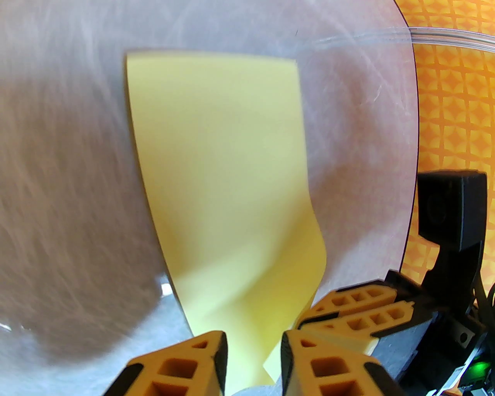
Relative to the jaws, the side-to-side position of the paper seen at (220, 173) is 0.004m left.
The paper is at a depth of 0.108m.
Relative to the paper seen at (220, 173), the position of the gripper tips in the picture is lower.
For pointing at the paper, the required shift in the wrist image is up.
